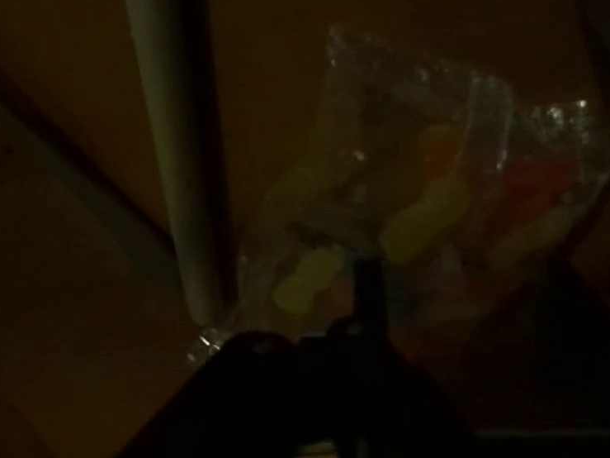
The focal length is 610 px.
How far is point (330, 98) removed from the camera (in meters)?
0.161

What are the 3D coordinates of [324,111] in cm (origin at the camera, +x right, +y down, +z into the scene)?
(0.6, -3.2, 16.4)

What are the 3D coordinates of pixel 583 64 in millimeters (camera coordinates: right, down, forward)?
(71, -42, 148)

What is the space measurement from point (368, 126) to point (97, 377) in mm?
153

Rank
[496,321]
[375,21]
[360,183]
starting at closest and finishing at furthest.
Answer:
[375,21] < [360,183] < [496,321]

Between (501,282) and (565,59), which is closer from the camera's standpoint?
(565,59)

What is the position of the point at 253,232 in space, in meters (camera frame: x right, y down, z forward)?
(-0.016, 0.001, 0.191)

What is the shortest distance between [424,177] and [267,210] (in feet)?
0.159

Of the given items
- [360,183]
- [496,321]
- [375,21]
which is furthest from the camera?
[496,321]

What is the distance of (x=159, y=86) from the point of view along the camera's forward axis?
0.159 meters

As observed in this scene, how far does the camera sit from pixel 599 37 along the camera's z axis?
0.143 m

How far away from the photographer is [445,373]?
0.736 feet

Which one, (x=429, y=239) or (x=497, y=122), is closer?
(x=497, y=122)

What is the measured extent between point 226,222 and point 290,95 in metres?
0.049

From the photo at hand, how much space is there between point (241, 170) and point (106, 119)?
3.9 cm

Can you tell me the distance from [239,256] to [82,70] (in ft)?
0.233

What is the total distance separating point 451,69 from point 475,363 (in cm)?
11.7

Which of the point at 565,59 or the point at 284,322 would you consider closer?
the point at 565,59

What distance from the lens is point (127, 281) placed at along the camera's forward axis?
21.1 cm

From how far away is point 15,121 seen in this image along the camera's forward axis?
0.578 ft

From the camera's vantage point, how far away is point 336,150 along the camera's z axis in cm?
16.9

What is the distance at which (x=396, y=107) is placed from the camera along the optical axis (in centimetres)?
15.9

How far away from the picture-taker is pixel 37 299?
8.69 inches
